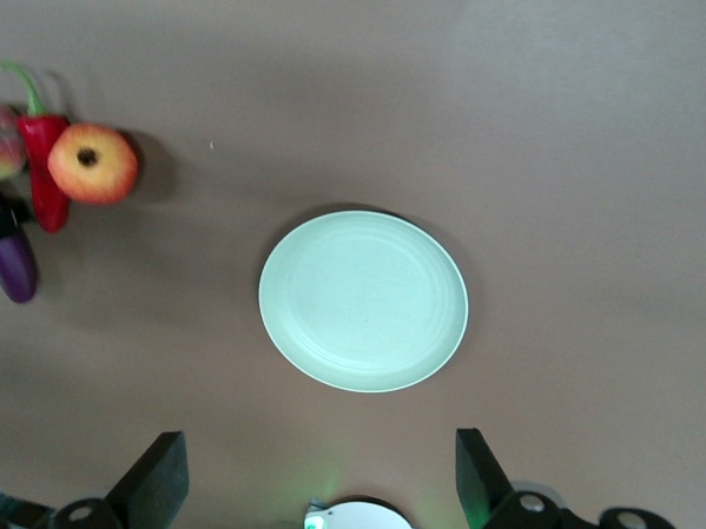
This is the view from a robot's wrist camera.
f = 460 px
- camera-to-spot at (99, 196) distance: 43 cm.
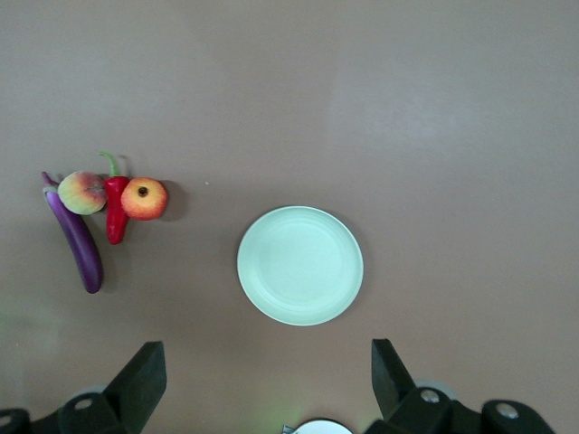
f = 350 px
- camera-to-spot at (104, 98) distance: 64 cm.
